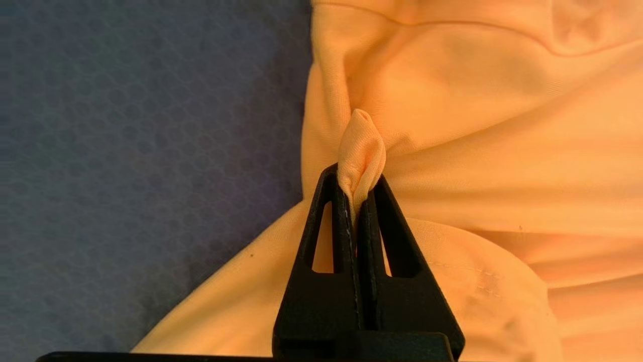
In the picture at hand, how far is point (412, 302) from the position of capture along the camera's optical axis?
0.077 meters

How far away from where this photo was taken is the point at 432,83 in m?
0.129

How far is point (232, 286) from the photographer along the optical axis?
0.446ft

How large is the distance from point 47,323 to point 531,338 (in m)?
0.223

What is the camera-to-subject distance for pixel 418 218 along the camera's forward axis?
5.49 inches

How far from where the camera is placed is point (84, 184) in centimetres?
14.0

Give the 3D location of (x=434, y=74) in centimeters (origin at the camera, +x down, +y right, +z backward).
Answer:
(-4.4, 4.4, -12.9)

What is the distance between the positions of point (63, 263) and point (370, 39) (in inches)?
6.51

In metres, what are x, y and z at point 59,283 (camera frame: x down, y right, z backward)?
(0.046, -0.121, -0.149)

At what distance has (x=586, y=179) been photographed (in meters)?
0.140

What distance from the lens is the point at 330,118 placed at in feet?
0.419

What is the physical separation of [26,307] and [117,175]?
0.260 feet

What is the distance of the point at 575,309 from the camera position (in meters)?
0.155

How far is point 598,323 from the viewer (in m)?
0.158

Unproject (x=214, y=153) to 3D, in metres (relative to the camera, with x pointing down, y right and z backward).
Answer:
(-0.014, -0.047, -0.141)

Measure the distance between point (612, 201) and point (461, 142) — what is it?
0.247ft

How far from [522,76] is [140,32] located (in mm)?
157

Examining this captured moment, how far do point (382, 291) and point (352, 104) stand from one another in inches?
3.03
